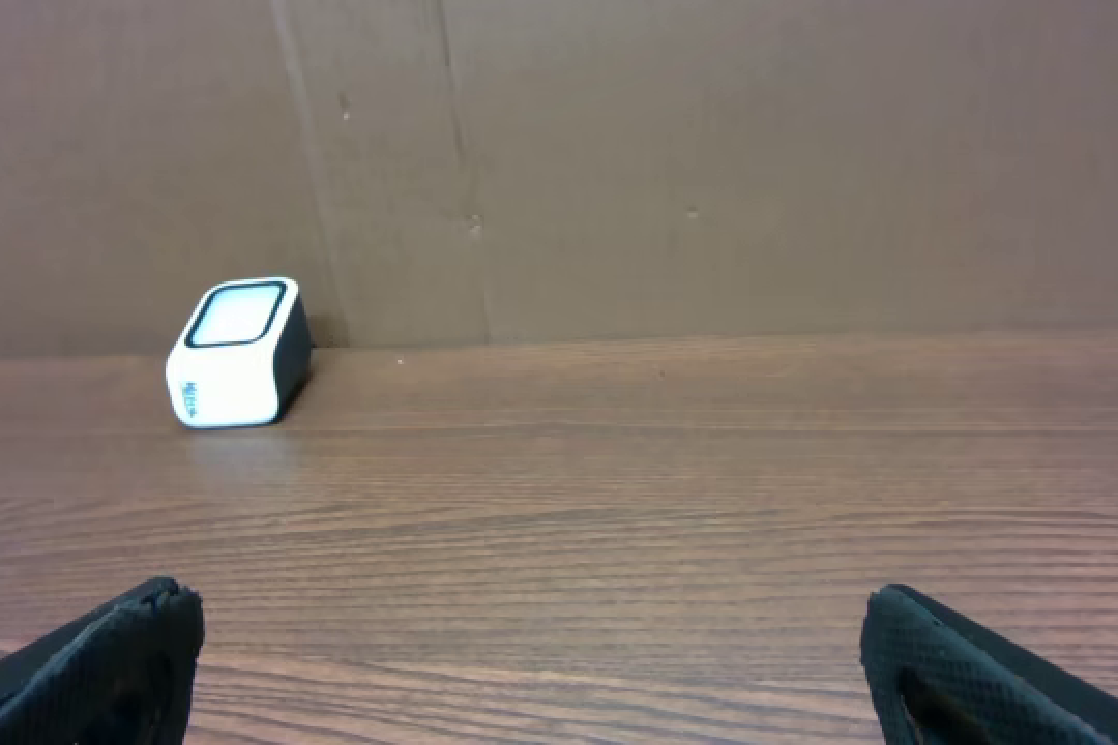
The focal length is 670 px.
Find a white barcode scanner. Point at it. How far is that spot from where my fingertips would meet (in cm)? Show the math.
Where the fingertips would meet: at (543, 616), depth ≈ 9.5 cm
White barcode scanner: at (241, 359), depth ≈ 53.1 cm
Forward = object depth − fingertip depth = 53.1 − 9.5 = 43.6 cm
Right of the fingertips ≈ -24.1 cm
Down from the fingertips ≈ -4.3 cm
Distance = √(forward² + right² + down²) = √(43.6² + (-24.1)² + (-4.3)²) = 50.0 cm
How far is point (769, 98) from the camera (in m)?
0.531
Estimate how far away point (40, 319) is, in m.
0.744
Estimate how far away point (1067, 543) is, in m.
0.345
